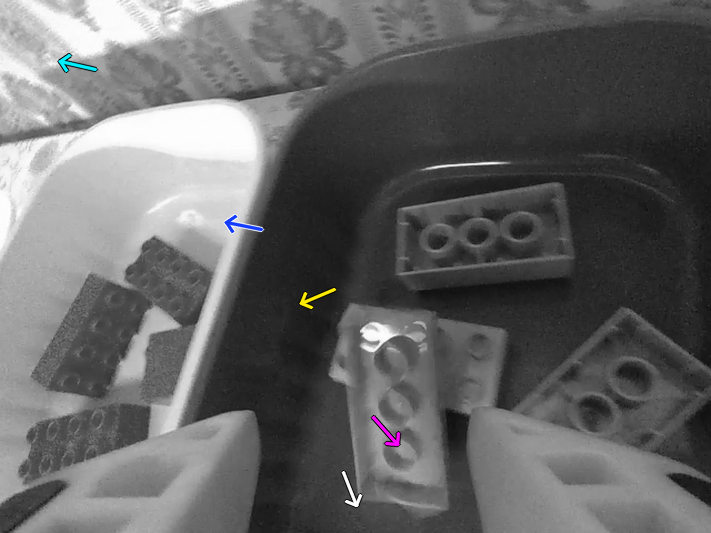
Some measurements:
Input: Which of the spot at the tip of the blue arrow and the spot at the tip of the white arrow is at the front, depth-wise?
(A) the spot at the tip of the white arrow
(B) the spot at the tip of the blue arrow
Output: A
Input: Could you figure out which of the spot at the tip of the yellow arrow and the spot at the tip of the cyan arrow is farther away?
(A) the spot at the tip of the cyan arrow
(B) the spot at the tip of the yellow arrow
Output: A
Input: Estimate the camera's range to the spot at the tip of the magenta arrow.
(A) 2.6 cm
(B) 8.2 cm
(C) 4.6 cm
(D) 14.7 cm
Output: D
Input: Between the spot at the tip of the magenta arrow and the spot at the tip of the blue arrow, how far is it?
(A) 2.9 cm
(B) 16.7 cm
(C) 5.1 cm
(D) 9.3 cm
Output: B
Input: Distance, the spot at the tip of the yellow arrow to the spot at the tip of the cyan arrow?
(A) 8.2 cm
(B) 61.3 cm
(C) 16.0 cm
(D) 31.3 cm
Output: D
